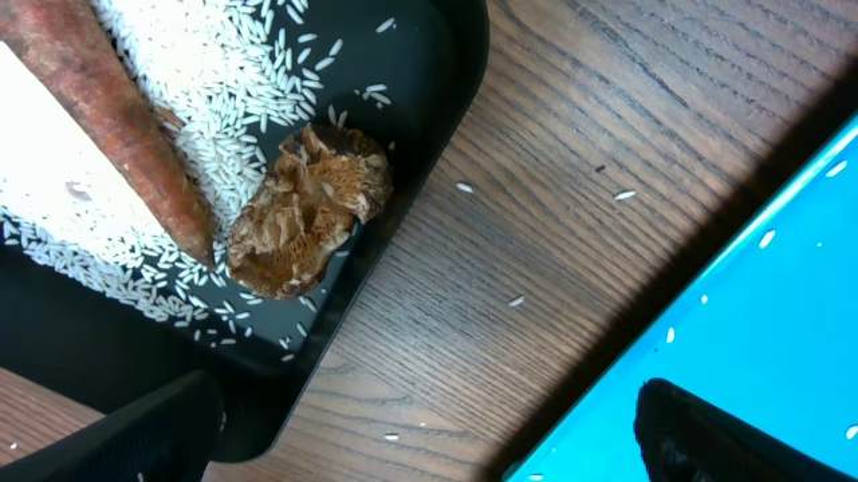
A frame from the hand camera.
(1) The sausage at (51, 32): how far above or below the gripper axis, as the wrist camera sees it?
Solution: Up 7.2 centimeters.
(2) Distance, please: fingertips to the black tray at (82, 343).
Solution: Approximately 15.9 centimeters.
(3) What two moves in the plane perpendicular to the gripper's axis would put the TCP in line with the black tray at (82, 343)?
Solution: Left 13.9 centimeters, then down 4.1 centimeters.
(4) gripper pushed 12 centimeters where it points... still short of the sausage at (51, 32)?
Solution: No.
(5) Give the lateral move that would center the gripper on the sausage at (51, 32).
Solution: Left 11.0 centimeters.
